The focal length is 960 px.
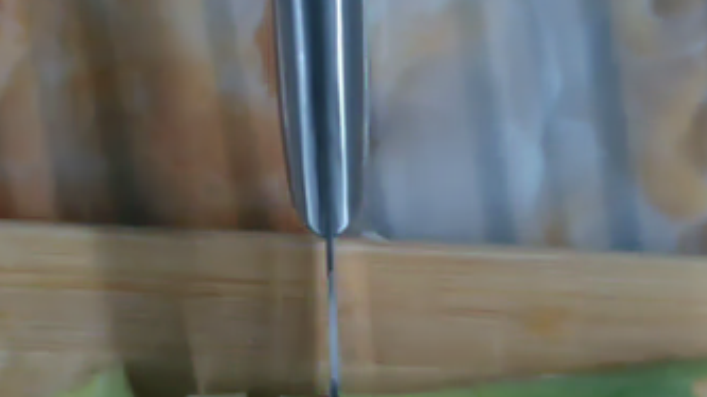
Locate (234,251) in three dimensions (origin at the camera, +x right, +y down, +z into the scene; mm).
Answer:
(-37, 17, 299)

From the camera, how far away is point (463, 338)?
0.995ft

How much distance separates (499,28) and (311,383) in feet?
0.420

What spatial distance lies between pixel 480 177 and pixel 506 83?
0.031 m

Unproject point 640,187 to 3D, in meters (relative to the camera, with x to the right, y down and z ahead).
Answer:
(0.093, -0.003, 0.314)

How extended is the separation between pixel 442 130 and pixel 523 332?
0.069 m

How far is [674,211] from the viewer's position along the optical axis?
315 mm

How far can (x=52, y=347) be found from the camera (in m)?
0.300

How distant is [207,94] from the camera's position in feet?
1.010

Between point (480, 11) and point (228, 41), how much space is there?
81 mm

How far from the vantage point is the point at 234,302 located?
0.986 feet

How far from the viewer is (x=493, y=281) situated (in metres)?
0.302

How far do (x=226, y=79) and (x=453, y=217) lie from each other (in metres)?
0.086

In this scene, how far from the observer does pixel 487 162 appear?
0.312 meters

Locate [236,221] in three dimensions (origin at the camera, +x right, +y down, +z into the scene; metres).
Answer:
(-0.038, 0.008, 0.313)

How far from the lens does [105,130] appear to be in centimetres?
30.9

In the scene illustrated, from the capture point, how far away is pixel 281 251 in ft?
0.982
